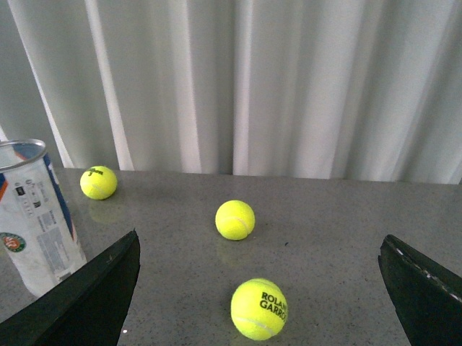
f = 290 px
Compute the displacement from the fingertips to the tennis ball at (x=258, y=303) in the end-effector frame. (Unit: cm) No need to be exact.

2cm right; 22cm down; 13cm forward

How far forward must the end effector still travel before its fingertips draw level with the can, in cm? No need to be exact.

17cm

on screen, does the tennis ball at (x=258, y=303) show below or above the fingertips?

Below

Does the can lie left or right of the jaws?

Left

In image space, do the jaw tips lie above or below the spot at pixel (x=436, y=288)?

Above

